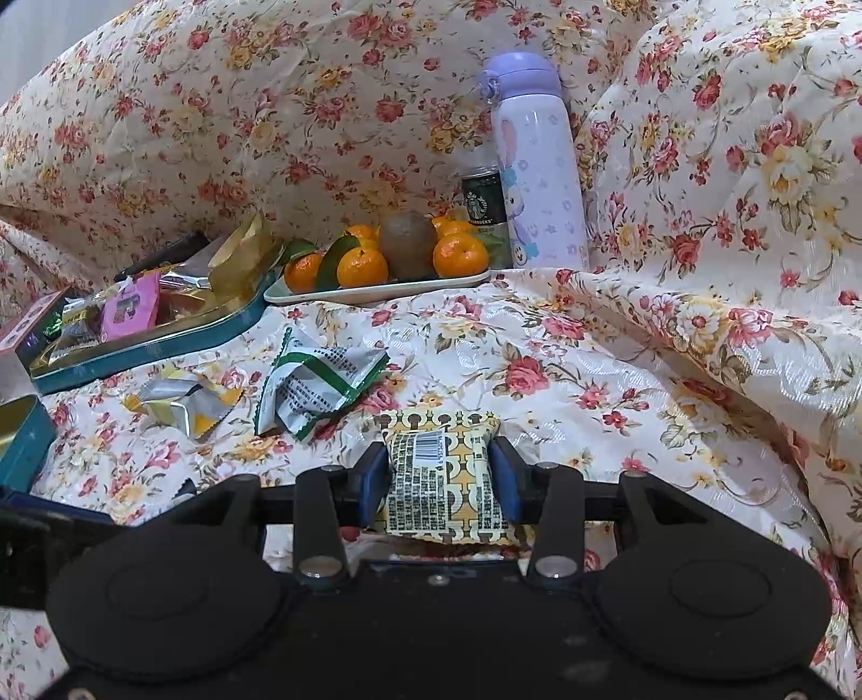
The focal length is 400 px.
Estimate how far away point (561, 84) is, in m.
0.28
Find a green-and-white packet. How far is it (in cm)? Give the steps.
Pixel: (313, 388)
Edge pixels: (308, 439), (332, 348)
Span in pixels = sqrt((332 - 308)^2 + (439 - 348)^2) = 94 px
Real span: about 4.7 cm
Distance = focal length * real span / span in pixels = 400 * 4.7 / 94 = 20.0 cm
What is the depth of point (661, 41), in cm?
19.8
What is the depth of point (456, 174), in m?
0.38
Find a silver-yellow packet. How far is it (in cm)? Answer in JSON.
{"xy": [183, 404], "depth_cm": 20.0}
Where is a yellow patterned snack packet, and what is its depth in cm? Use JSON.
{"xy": [445, 474], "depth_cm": 12.7}
